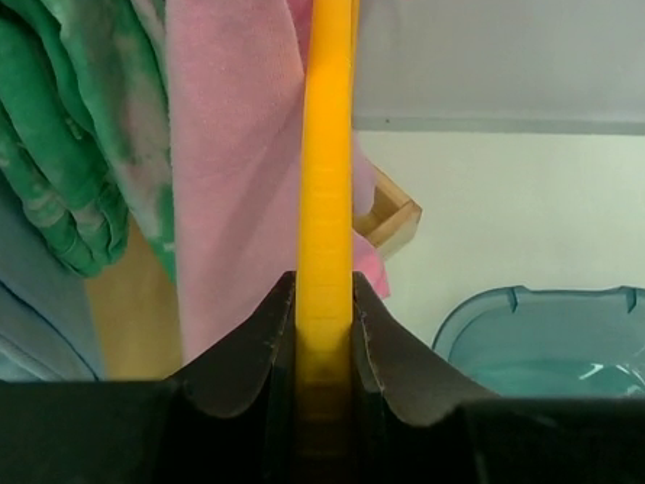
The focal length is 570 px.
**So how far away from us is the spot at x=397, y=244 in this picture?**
approx. 56.2 cm

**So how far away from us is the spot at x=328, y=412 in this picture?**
approx. 9.7 cm

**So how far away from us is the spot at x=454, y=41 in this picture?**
approx. 58.4 cm

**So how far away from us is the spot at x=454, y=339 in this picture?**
approx. 45.8 cm

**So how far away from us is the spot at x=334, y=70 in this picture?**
approx. 12.9 cm

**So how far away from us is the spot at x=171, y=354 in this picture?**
approx. 51.3 cm

